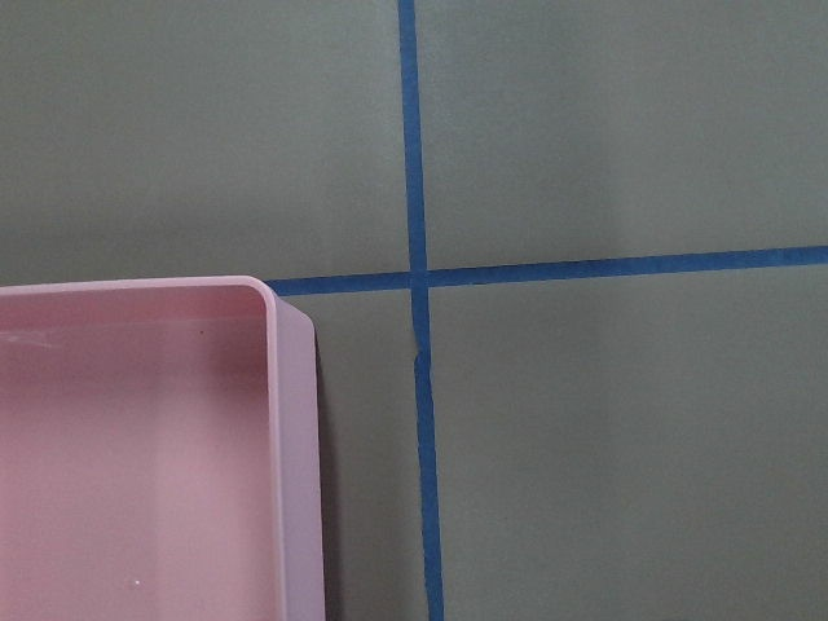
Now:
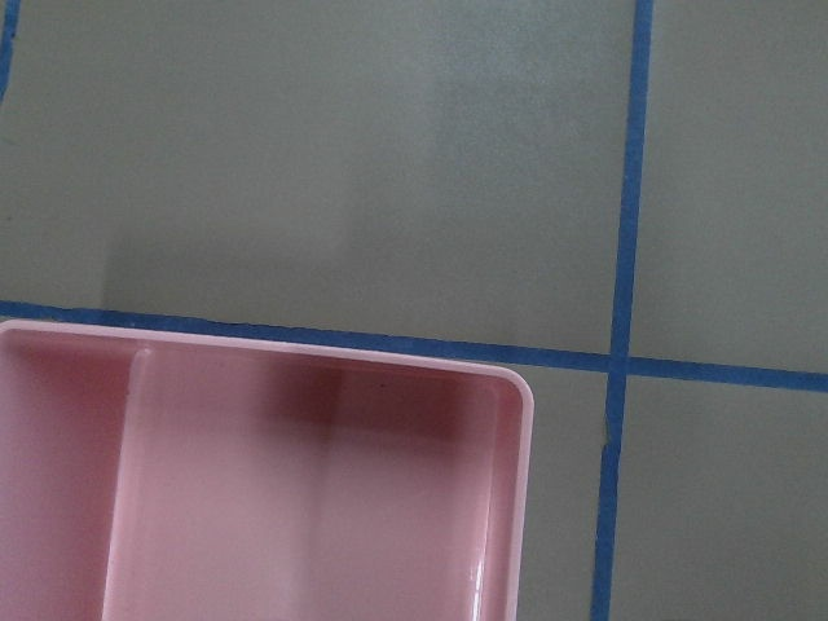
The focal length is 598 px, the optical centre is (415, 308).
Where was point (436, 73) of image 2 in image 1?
[217, 28]
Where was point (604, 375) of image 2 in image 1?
[407, 292]
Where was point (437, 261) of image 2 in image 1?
[240, 207]
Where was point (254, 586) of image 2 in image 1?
[102, 542]
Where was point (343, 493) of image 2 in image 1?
[176, 440]
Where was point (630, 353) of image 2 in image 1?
[428, 267]
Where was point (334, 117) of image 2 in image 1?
[126, 83]
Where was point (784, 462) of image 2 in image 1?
[581, 347]
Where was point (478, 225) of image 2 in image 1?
[273, 167]
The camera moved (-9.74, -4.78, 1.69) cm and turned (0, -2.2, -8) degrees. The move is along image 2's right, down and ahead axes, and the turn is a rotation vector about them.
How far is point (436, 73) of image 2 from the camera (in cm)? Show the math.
In image 1: (217, 28)
Lens distortion: small
Without the rotation = (217, 28) rotated by (0, 2.2, 8) degrees = (282, 8)
Shift in x = 282 - 436 = -154 px
Pixels from centre = 282 - 415 = -133 px
Depth = (focal length * move right - pixels from centre * move ahead) / shift = (598 * (-9.74) - (-133) * 1.69) / (-154) = (-5824.52 - (-224.77)) / (-154) = -5599.75 / (-154) = 36.4 cm
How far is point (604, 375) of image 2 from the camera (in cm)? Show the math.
In image 1: (407, 292)
Lens distortion: small
Without the rotation = (407, 292) rotated by (0, 2.2, 8) degrees = (432, 293)
Shift in x = 432 - 604 = -172 px
Pixels from centre = 432 - 415 = 17 px
Depth = (focal length * move right - pixels from centre * move ahead) / shift = (598 * (-9.74) - 17 * 1.69) / (-172) = (-5824.52 - 28.73) / (-172) = -5853.25 / (-172) = 34.0 cm
